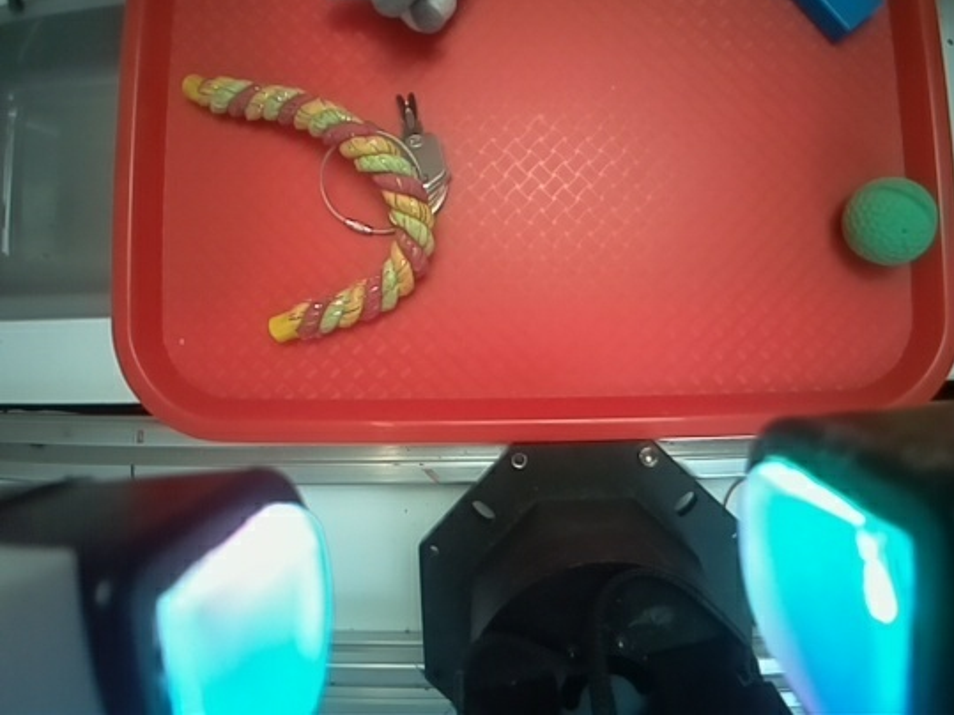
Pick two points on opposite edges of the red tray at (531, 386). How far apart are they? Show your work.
Actual span ≈ 42.1 cm
Edge pixels: (119, 153), (949, 153)
Apparent span = 949 - 119 = 830 px
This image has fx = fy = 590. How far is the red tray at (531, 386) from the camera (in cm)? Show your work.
Depth = focal length * actual span / apparent span = 590 * 42.1 / 830 = 29.9 cm
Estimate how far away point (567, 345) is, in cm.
29.3
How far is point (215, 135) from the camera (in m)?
0.293
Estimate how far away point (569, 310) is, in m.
0.294
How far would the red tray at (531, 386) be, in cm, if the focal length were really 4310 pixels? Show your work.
Depth = focal length * actual span / apparent span = 4310 * 42.1 / 830 = 218.6 cm
